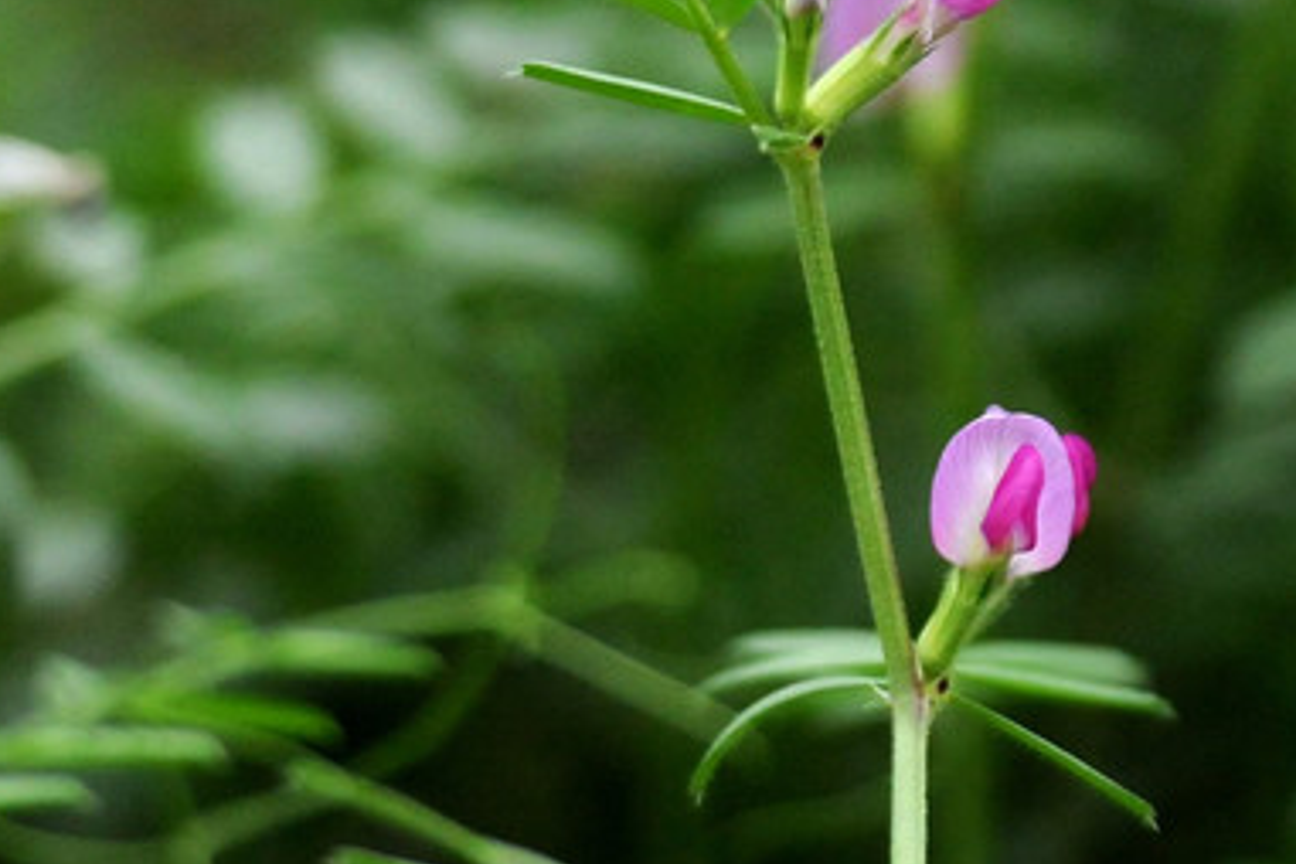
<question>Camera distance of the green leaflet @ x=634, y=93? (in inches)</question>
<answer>11.2in</answer>
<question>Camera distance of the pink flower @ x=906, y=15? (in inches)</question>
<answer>11.7in</answer>
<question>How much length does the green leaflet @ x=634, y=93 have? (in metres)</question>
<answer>0.017m</answer>
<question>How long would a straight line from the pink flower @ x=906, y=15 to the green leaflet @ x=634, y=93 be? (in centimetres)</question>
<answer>2.6cm</answer>
